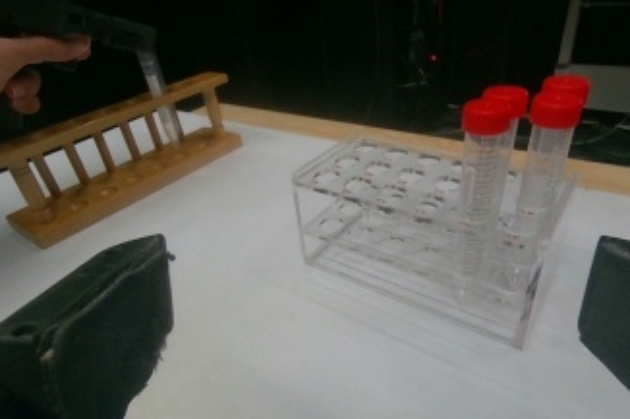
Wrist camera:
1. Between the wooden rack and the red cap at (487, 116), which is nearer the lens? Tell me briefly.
the red cap
